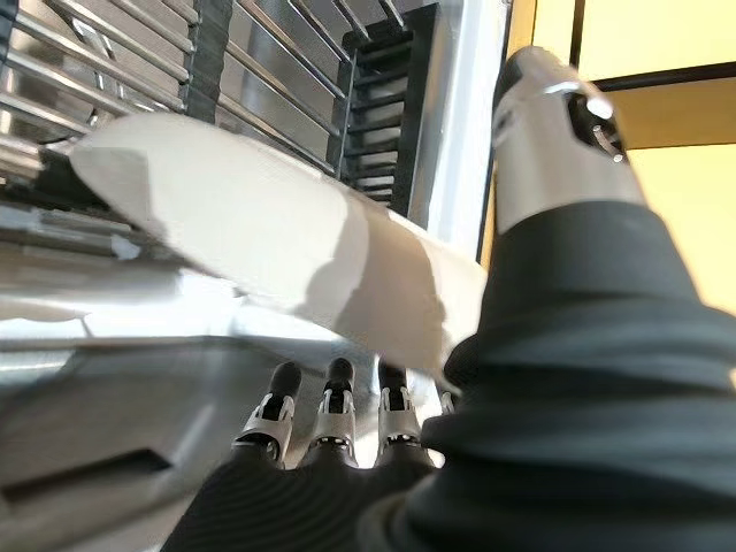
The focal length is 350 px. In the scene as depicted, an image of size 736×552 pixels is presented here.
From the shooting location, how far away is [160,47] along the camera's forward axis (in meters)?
0.175

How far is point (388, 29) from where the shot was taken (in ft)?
0.837

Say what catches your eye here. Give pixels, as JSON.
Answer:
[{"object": "plate", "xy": [266, 242]}]

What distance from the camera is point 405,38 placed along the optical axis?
0.839 ft
